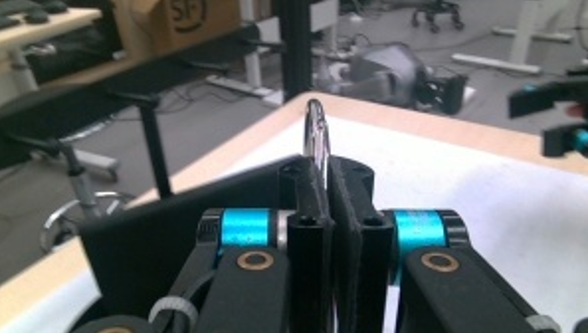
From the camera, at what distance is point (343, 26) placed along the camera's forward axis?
3.499 metres

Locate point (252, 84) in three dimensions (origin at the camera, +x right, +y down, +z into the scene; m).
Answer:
(-0.235, -0.457, 2.437)

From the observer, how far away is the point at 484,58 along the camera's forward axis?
268.9cm

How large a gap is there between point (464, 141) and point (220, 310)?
58.6 centimetres

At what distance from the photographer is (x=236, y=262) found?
2.86 inches

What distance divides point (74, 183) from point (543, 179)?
1.128 meters

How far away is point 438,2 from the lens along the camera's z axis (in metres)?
3.401

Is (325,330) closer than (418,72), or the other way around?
(325,330)

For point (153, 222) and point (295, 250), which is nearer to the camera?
point (295, 250)

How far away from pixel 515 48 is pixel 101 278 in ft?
8.864

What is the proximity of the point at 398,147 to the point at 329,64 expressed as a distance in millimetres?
2047

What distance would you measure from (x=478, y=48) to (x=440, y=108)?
118.5 cm

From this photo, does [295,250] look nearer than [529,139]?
Yes

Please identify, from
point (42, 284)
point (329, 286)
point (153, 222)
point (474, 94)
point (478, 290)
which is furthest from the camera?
point (474, 94)

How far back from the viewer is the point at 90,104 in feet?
0.830

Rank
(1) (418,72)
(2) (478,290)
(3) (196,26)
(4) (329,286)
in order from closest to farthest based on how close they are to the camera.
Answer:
(2) (478,290) < (4) (329,286) < (1) (418,72) < (3) (196,26)

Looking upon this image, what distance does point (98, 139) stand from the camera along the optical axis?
6.915ft

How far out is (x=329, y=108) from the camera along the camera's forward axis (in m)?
0.711

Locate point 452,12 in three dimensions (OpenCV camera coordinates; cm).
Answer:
(120.2, -116.3, 335.8)

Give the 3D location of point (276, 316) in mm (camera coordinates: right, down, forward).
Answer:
(-3, 21, 60)

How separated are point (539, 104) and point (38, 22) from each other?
1474 millimetres

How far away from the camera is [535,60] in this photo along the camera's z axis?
2643 mm

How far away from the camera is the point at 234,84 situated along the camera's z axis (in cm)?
259.4
